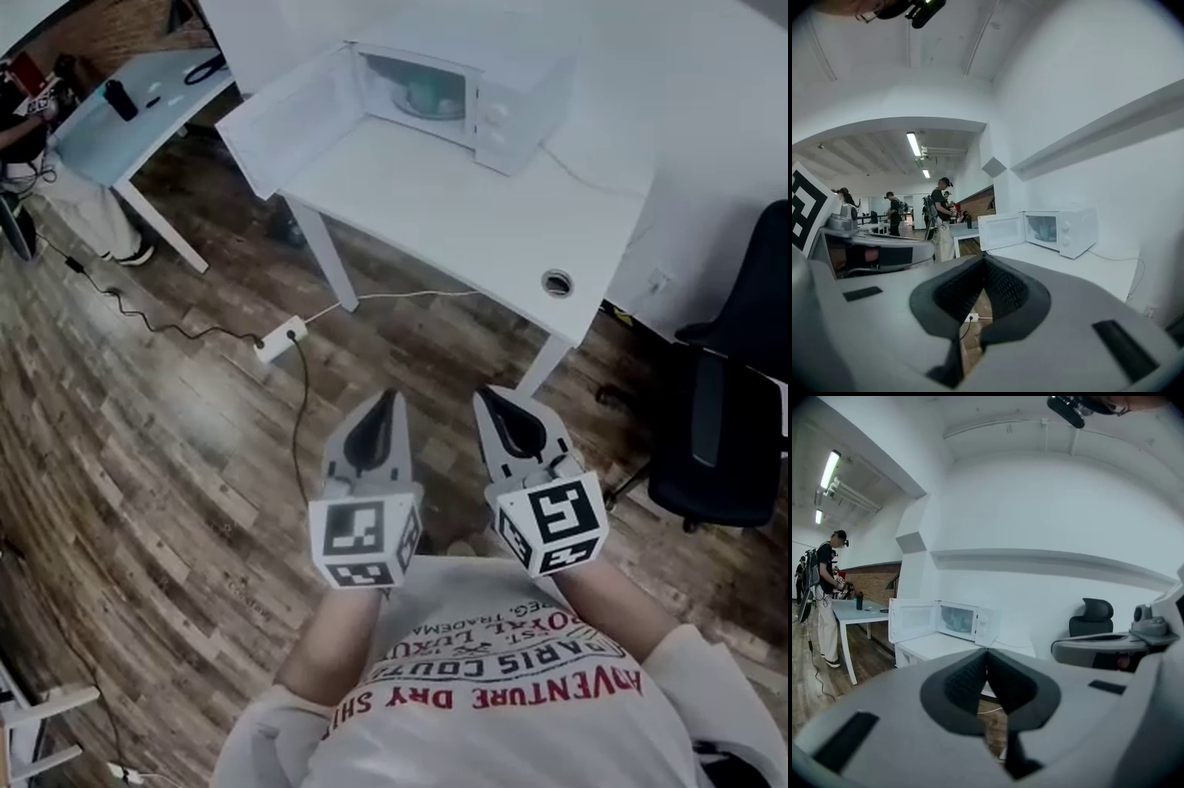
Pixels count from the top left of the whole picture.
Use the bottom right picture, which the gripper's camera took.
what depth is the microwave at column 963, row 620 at Approximately 833 mm.
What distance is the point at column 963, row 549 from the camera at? Somewhere near 973 mm.
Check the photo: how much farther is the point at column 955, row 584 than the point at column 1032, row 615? Around 212 mm, I think.
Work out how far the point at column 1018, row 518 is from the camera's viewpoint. I'd say 845 mm.
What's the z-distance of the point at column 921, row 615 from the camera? I'd estimate 690 mm.
